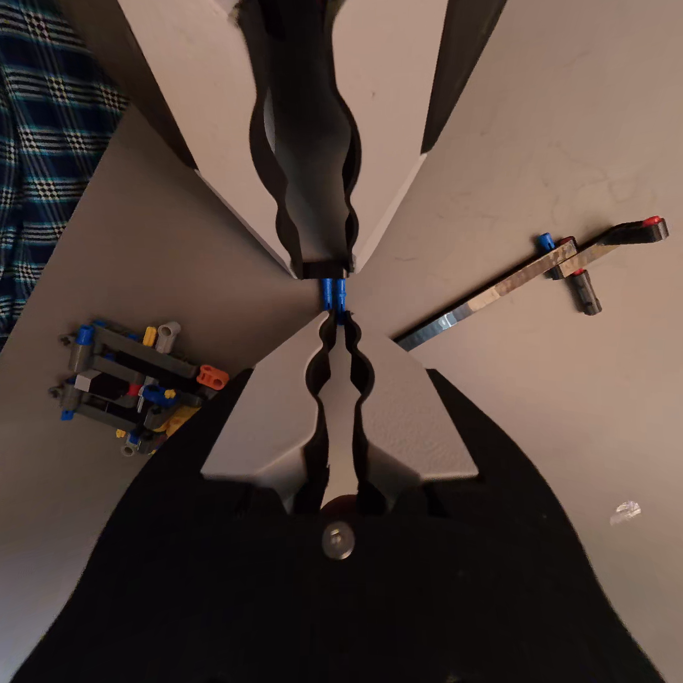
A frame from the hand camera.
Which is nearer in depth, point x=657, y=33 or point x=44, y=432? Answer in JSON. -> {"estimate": "point x=657, y=33"}
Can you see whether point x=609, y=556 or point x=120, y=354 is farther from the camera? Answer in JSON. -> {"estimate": "point x=609, y=556"}
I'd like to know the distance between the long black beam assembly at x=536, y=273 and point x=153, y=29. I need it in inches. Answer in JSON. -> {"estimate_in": 6.5}
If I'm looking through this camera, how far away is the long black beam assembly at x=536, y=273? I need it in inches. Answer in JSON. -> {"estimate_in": 5.7}
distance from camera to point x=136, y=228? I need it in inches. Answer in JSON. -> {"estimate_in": 5.6}
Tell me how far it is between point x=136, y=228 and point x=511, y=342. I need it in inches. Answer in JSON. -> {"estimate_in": 8.1}
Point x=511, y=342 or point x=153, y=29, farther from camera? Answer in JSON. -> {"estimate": "point x=511, y=342"}
